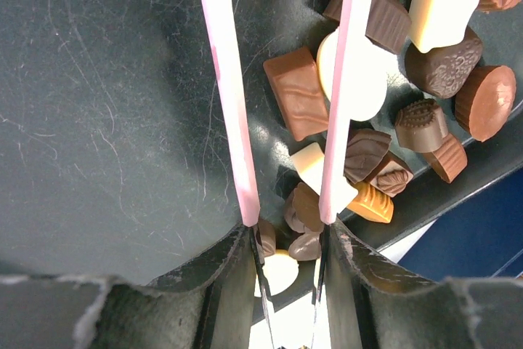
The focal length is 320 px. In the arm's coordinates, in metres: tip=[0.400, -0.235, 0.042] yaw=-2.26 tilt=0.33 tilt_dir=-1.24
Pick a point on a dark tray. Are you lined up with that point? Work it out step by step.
Dark tray: pixel (108, 195)
Where the gripper would land: (280, 179)
Offset right in the image ≈ -0.089 m
Offset up in the image ≈ 0.002 m
Image right, in the arm's axes = (cos(yaw), sin(yaw)) = (cos(-2.26), sin(-2.26)) = (-0.636, -0.772)
Image up, in the arm's axes = (-sin(yaw), cos(yaw)) = (0.772, -0.636)
Move = offset right × image right + offset up × image up = -0.089 × (-0.636, -0.772) + 0.002 × (0.772, -0.636) = (0.058, 0.067) m
New position = tip + move = (0.400, -0.235) + (0.058, 0.067) = (0.458, -0.168) m
Distance to move = √(0.058² + 0.067²) = 0.089 m
Lined up (within 0.02 m)? 0.089 ≥ 0.02, so no
